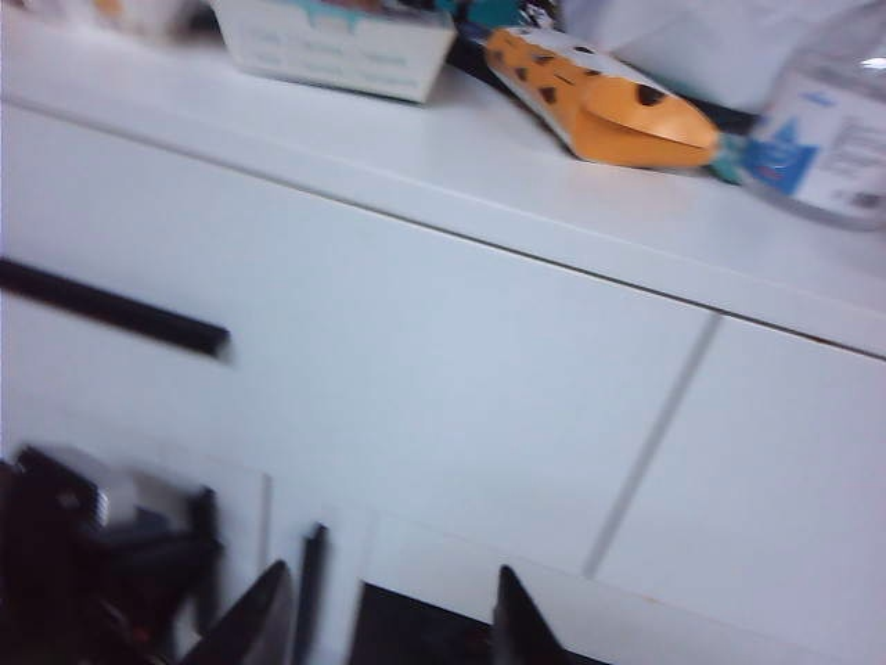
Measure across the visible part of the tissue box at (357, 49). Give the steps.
True size ≈ 11.7 cm
Edges: (223, 36), (443, 58)
Size in pixels = √((443 - 223)² + (58 - 36)²) = 221 px
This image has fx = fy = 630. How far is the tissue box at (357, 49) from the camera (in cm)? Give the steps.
Depth = focal length × true size / size in pixels = 630 × 11.7 / 221 = 33.4 cm
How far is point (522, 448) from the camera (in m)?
0.33
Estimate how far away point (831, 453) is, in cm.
29.7
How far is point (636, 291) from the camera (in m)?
0.28
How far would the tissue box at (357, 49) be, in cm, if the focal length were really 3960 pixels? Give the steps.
Depth = focal length × true size / size in pixels = 3960 × 11.7 / 221 = 209.6 cm
